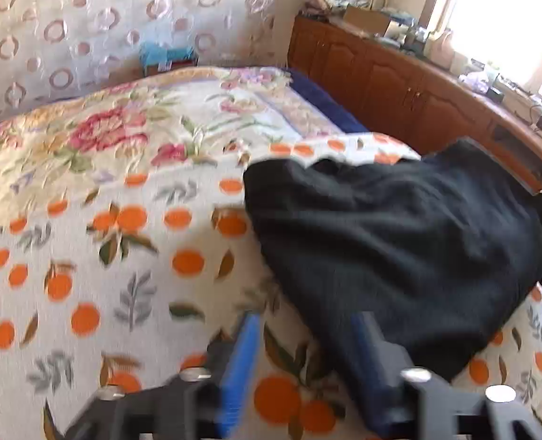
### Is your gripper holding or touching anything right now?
No, it doesn't appear to be holding anything.

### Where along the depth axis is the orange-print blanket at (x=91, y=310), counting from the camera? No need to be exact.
about 139 mm

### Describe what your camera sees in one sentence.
A dark piece of clothing lies on a bed with an orange-patterned cover, with floral bedding behind it, a wooden cabinet with clutter on top to the right, and blurry gripper parts along the bottom edge.

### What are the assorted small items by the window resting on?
On top of the wooden cabinet.

